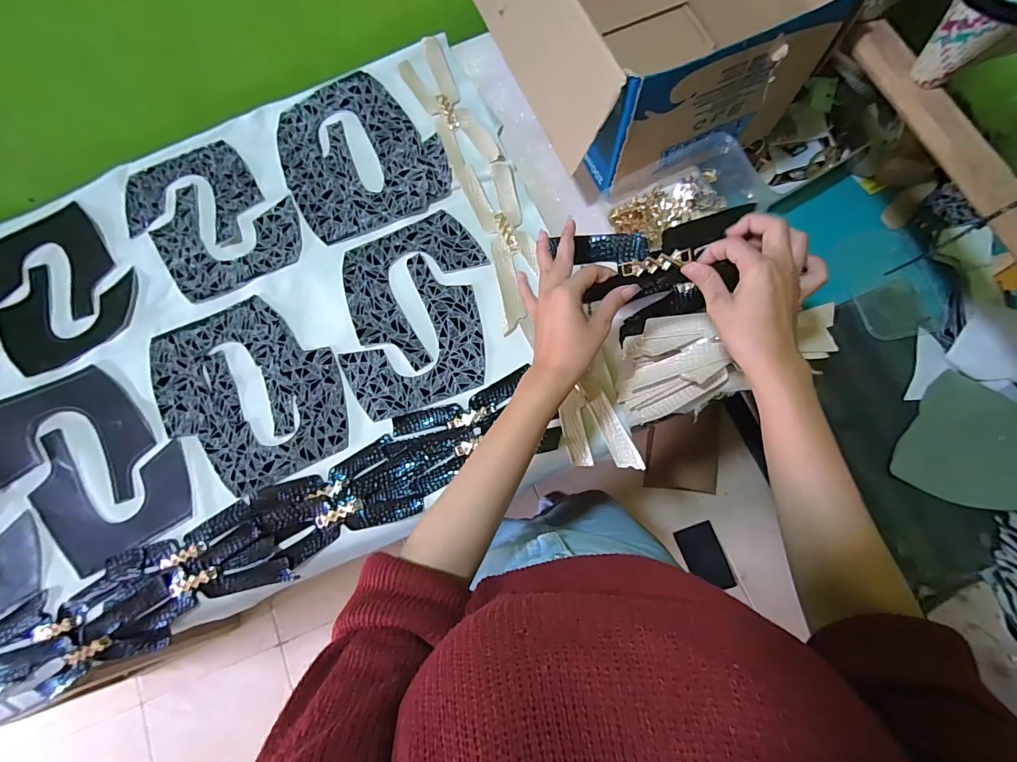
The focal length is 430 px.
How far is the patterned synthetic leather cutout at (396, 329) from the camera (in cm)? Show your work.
Edge pixels: (413, 223), (413, 409)
Actual span: about 24.1 cm
Apparent span = 409 - 223 = 186 px
Depth = focal length * actual span / apparent span = 430 * 24.1 / 186 = 55.7 cm
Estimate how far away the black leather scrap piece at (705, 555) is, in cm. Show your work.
Edge pixels: (694, 524), (725, 590)
Actual span: about 19.2 cm
Apparent span = sqrt((725 - 694)^2 + (590 - 524)^2) = 73 px
Depth = focal length * actual span / apparent span = 430 * 19.2 / 73 = 113.1 cm
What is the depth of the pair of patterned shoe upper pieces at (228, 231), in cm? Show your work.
Edge pixels: (160, 256), (289, 197)
Actual span: about 19.7 cm
Apparent span = sqrt((289 - 160)^2 + (256 - 197)^2) = 142 px
Depth = focal length * actual span / apparent span = 430 * 19.7 / 142 = 59.7 cm
